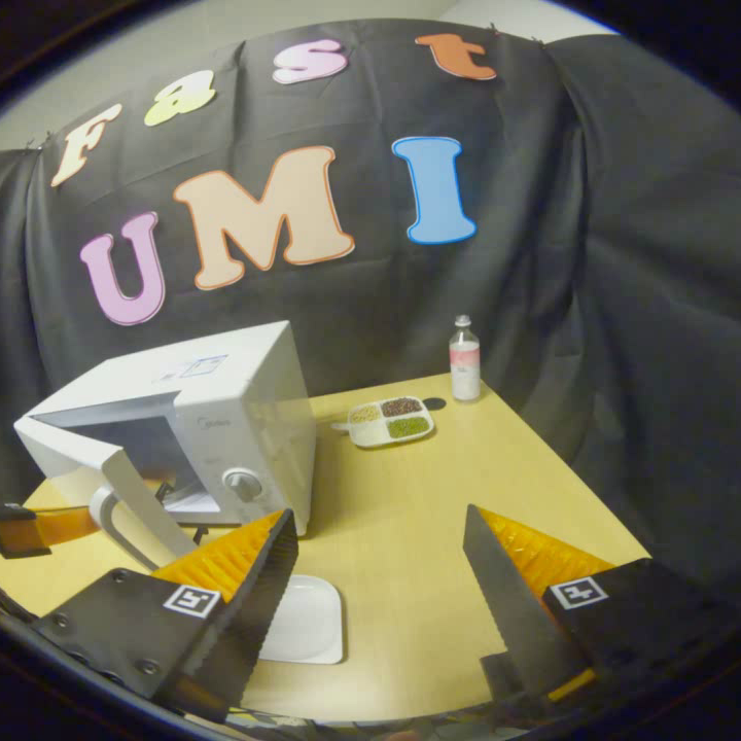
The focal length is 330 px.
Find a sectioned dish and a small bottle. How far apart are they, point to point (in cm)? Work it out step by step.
Sectioned dish: pixel (390, 422), depth ~ 61.8 cm
Small bottle: pixel (464, 359), depth ~ 60.2 cm
Difference across the image ~ 19.3 cm
Depth difference = 61.8 - 60.2 = 1.6 cm
Straight-line distance = sqrt(difference across the image**2 + depth difference**2) = sqrt(19.3**2 + 1.6**2) = 19.4 cm
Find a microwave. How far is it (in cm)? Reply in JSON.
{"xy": [230, 391], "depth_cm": 28.7}
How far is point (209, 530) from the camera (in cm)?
39.7
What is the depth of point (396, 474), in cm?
49.0
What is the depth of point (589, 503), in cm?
33.7
